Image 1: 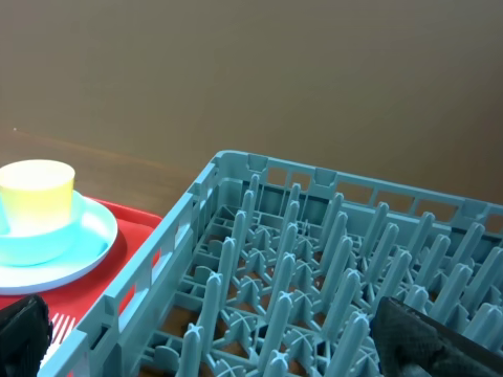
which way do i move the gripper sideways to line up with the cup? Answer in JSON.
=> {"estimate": "left"}
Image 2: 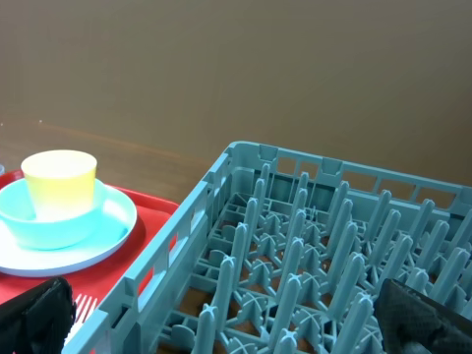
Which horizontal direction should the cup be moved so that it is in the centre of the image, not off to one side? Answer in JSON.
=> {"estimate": "right"}
